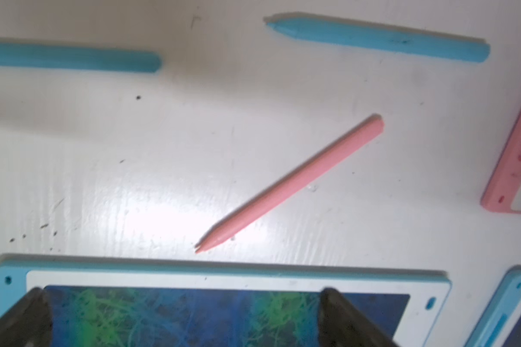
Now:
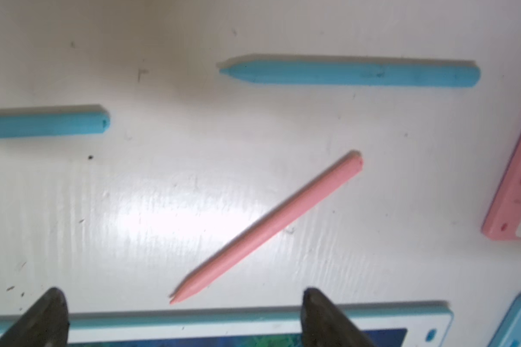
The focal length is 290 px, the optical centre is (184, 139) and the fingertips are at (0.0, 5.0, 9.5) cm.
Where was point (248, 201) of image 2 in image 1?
[277, 155]
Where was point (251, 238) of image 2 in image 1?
[277, 191]
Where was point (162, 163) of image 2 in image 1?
[204, 110]
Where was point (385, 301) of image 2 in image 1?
[392, 268]
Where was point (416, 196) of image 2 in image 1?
[426, 165]
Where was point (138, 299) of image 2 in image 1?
[166, 246]
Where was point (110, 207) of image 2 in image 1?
[150, 150]
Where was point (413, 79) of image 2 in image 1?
[433, 49]
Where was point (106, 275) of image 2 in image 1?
[138, 219]
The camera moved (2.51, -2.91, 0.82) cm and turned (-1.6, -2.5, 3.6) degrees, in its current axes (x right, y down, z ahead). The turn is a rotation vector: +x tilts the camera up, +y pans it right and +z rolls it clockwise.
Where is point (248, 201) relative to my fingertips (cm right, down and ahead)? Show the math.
Same point in image 1: (277, 155)
Lens distortion: small
Corrected for the turn = (277, 155) rotated by (1.6, 2.5, -3.6) degrees = (292, 141)
Parallax in y = 141 - 201 = -60 px
Pixels from centre = 141 - 139 = 2 px
Depth = (focal length * move down - pixels from centre * move ahead) / parallax = (290 * (-2.91) - 2 * 0.82) / (-60) = (-843.9 - 1.64) / (-60) = -845.54 / (-60) = 14.1 cm
Right of the camera: about 3.1 cm
Down from the camera: about 2.8 cm
Offset = (right, down, depth) - fingertips = (3.1, 2.8, 14.1) - (0.0, 5.0, 9.5) = (3.1, -2.2, 4.6) cm
Would the fingertips close on that exact spot? no
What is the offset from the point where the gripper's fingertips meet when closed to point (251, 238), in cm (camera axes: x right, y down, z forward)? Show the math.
Same point in image 1: (277, 191)
Lens distortion: small
Corrected for the turn = (277, 191) rotated by (1.6, 2.5, -3.6) degrees = (294, 177)
Parallax in y = 177 - 238 = -61 px
Pixels from centre = 177 - 139 = 38 px
Depth = (focal length * move down - pixels from centre * move ahead) / parallax = (290 * (-2.91) - 38 * 0.82) / (-61) = (-843.9 - 31.16) / (-61) = -875.06 / (-61) = 14.3 cm
Right of the camera: about 3.3 cm
Down from the camera: about 4.6 cm
Offset = (right, down, depth) - fingertips = (3.3, 4.6, 14.3) - (0.0, 5.0, 9.5) = (3.3, -0.4, 4.8) cm
Would the fingertips close on that exact spot? no
